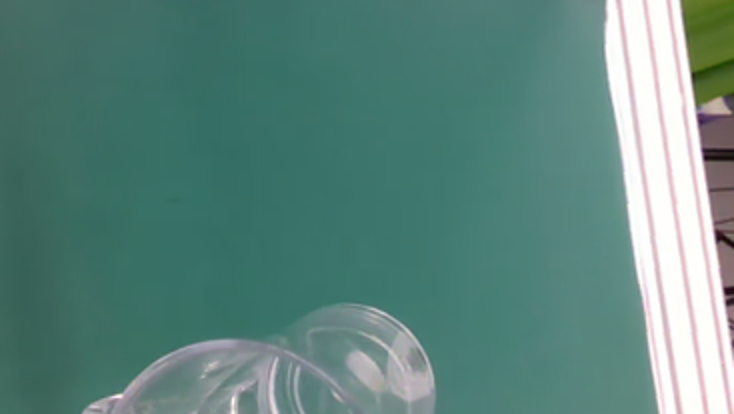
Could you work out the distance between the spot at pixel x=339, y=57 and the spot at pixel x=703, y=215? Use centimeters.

Around 41.5 cm, point to point.

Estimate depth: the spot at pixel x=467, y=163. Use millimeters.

It's about 632 mm away.

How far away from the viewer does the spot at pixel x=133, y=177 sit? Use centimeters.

About 47.4 cm from the camera.

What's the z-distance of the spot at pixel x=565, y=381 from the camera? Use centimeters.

The spot at pixel x=565, y=381 sits about 66.4 cm away.

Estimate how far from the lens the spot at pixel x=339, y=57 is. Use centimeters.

Looks like 57.3 cm.

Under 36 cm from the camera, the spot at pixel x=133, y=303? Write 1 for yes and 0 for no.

0

